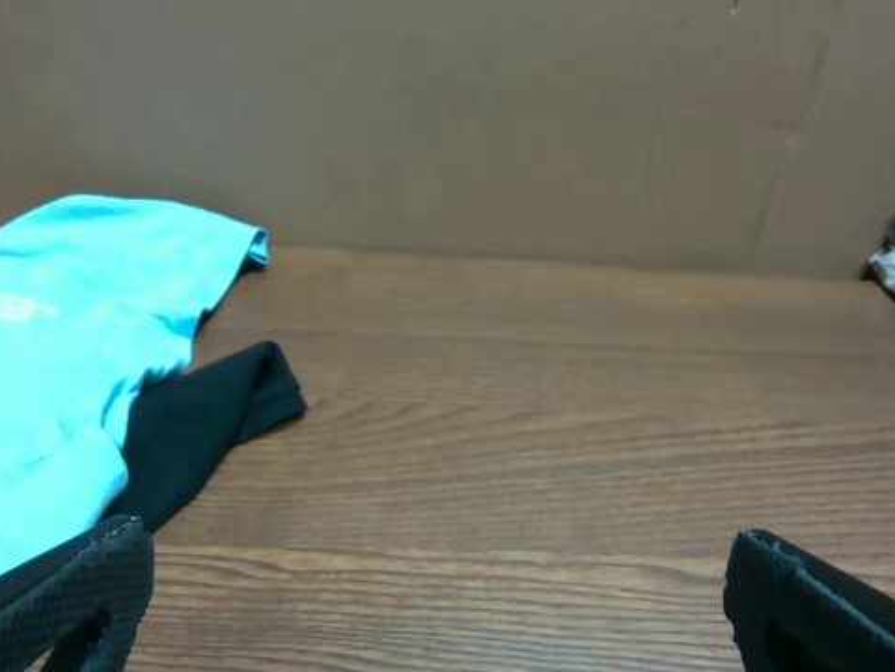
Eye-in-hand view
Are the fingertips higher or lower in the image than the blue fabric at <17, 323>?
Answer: lower
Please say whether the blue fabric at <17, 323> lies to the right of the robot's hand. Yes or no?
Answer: no
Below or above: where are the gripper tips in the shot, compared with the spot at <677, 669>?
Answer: above
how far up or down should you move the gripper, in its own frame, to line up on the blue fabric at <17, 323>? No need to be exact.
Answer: down 10 centimeters
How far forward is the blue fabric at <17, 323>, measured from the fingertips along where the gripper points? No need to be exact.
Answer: 29 centimeters
